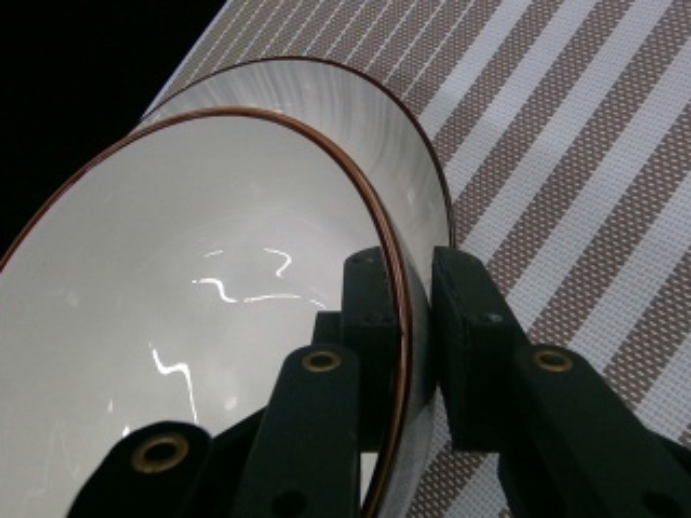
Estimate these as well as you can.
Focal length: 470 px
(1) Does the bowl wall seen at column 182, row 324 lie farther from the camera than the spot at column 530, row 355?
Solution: yes
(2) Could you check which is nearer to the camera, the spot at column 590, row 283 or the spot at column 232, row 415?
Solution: Going with the spot at column 590, row 283.
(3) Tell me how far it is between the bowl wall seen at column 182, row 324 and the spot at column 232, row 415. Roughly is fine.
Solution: They're about 4 cm apart.
